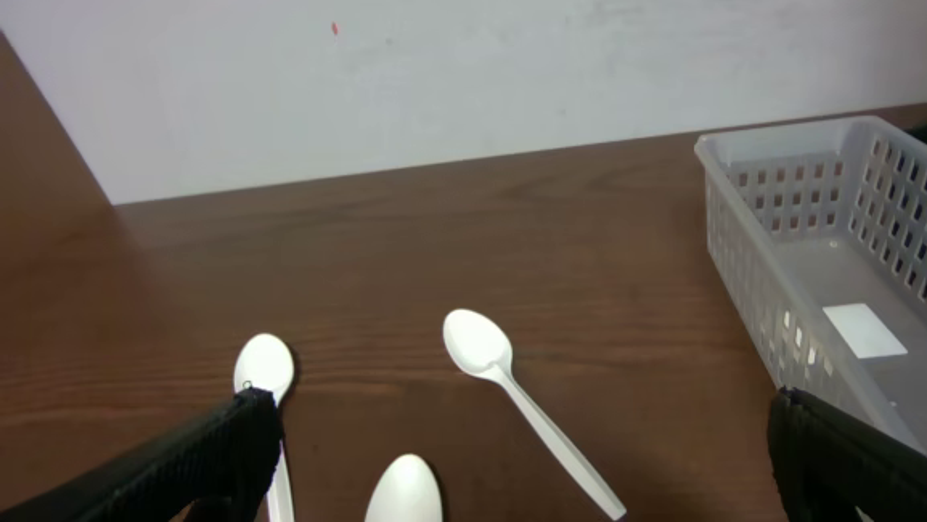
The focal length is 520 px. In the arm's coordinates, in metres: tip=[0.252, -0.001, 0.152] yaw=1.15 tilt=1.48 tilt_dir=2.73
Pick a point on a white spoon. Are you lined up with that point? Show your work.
White spoon: at (262, 363)
Where the gripper would land, going straight down: below the picture
Error right in the picture ~ -0.190 m
Error up in the picture ~ 0.188 m
Picture right, in the arm's axes = (cos(yaw), sin(yaw)) = (cos(1.15), sin(1.15)) = (0.408, 0.913)
Picture up, in the arm's axes = (-sin(yaw), cos(yaw)) = (-0.913, 0.408)
Move = error right * picture right + error up * picture up = -0.190 * (0.408, 0.913) + 0.188 * (-0.913, 0.408) = (-0.249, -0.097) m
Goal = tip + move = (0.252, -0.001) + (-0.249, -0.097) = (0.003, -0.098) m
Length of the move = sqrt((-0.249)**2 + (-0.097)**2) = 0.267 m
Lined up (within 0.02 m)? 0.267 >= 0.02, so no
